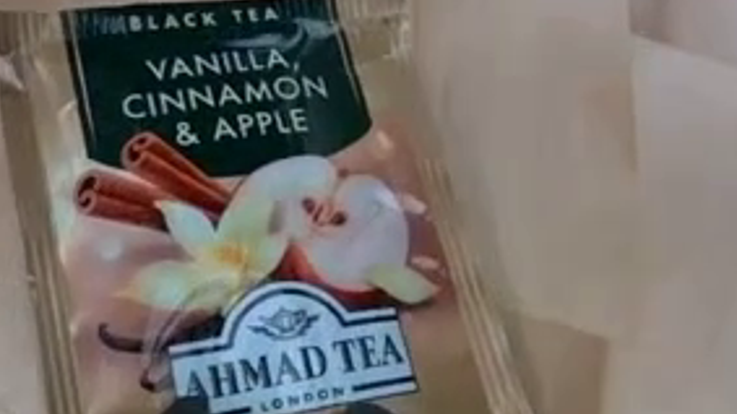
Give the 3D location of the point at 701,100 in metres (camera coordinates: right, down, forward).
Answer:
(0.045, -0.014, 0.129)

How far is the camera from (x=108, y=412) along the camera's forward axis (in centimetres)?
7.9

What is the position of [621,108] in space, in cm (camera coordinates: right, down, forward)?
(3.2, -1.2, 12.0)

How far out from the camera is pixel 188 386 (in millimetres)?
83

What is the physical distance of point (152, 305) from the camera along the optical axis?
8.6 cm

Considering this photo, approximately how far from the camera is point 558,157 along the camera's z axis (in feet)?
0.364

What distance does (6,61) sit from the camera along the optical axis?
0.094m

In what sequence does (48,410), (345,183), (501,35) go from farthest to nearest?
1. (501,35)
2. (345,183)
3. (48,410)

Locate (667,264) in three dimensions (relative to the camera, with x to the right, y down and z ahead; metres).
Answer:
(0.036, 0.007, 0.111)

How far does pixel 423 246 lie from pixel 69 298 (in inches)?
1.56

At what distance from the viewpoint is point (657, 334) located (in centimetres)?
10.5

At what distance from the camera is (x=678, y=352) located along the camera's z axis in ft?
0.347

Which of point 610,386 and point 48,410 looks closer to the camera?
point 48,410

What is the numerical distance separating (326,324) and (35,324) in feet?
0.100

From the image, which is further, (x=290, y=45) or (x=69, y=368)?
(x=290, y=45)

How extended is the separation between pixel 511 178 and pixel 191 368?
46mm

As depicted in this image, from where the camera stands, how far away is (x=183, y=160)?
3.71 inches

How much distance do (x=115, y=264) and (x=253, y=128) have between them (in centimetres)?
2.3

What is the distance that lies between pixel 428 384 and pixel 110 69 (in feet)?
0.167

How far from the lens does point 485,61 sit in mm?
115

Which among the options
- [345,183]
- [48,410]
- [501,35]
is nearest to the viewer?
[48,410]

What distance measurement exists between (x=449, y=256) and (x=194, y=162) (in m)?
0.031

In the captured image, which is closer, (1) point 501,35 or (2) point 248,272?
(2) point 248,272
